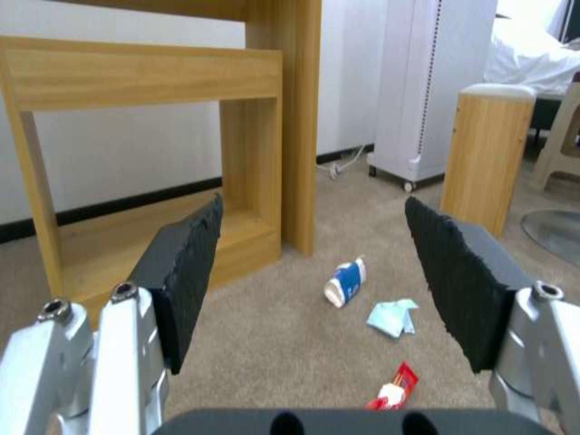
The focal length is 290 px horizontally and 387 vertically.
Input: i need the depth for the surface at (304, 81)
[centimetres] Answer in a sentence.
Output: The surface at (304, 81) sits 81.2 centimetres from the camera.
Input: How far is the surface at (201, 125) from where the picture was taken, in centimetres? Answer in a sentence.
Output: The depth of the surface at (201, 125) is 131.2 centimetres.
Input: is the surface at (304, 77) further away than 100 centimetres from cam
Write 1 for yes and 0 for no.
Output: 0
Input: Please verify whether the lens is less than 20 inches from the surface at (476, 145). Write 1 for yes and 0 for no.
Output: 0
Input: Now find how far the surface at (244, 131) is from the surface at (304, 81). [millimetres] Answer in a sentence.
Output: Measured point to point, the surface at (304, 81) and the surface at (244, 131) are 252 millimetres apart.
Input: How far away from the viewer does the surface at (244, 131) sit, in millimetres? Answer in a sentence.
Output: In camera coordinates, the surface at (244, 131) has a depth of 958 millimetres.
